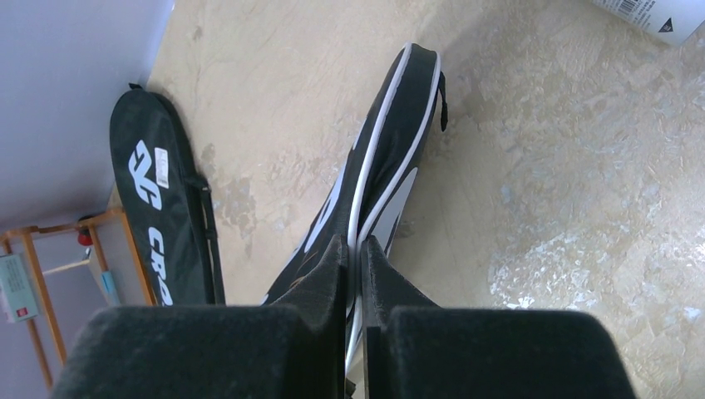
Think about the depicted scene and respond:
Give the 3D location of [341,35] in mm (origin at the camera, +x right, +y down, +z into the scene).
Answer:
(-18, -173, 365)

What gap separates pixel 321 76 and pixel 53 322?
597 millimetres

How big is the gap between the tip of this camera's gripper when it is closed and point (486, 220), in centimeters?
20.4

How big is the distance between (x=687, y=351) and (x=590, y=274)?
7.8cm

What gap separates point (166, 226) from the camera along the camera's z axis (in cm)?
57.7

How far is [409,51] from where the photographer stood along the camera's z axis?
0.174m

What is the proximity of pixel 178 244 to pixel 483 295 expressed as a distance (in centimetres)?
46.3

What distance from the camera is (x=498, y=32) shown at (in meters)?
0.286

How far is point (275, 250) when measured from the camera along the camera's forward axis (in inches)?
18.87

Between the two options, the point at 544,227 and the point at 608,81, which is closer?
the point at 608,81

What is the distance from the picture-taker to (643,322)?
0.878 feet

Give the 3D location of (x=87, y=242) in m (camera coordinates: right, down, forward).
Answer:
(-0.563, 0.076, 0.740)

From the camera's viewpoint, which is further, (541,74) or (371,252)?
(541,74)

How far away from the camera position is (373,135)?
0.463 feet

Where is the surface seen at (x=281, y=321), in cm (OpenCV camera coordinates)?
(-0.7, 1.1, 3.4)

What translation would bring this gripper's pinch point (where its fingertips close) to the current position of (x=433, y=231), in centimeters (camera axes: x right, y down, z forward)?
(7.3, 1.0, 19.9)

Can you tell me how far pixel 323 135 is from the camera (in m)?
0.401

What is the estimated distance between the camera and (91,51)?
505mm

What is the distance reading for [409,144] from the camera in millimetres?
150

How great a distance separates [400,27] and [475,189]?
0.163 m

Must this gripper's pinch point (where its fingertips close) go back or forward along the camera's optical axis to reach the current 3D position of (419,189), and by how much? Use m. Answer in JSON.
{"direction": "forward", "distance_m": 0.199}

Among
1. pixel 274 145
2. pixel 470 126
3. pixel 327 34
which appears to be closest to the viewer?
pixel 470 126

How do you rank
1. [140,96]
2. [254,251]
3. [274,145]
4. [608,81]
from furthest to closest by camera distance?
1. [140,96]
2. [254,251]
3. [274,145]
4. [608,81]

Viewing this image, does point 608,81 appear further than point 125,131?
No

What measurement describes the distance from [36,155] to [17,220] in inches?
6.80

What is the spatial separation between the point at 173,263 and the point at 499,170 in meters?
0.511

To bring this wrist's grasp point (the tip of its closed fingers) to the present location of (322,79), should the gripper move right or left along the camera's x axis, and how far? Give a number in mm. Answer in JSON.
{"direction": "left", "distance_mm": 37}
